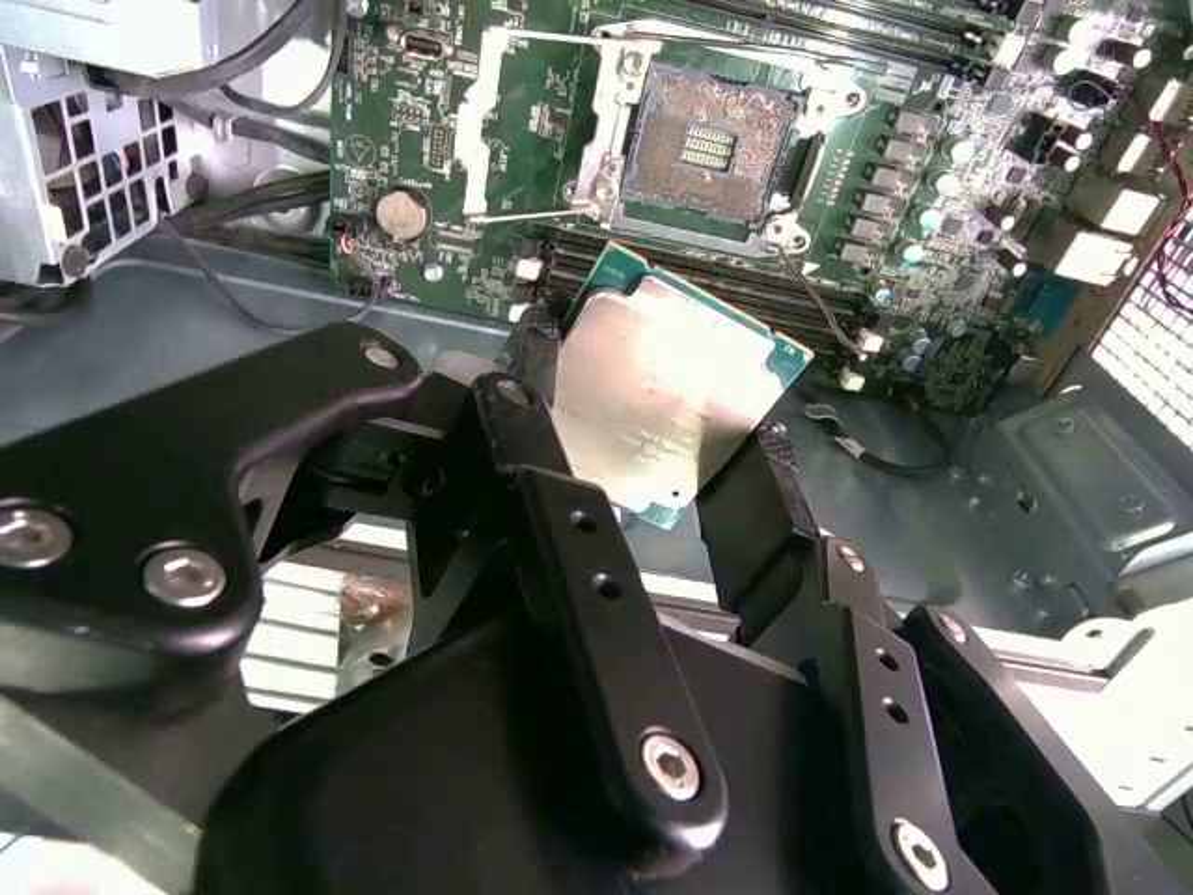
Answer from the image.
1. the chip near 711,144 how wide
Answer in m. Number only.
0.057
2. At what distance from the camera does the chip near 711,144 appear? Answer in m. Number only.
0.279
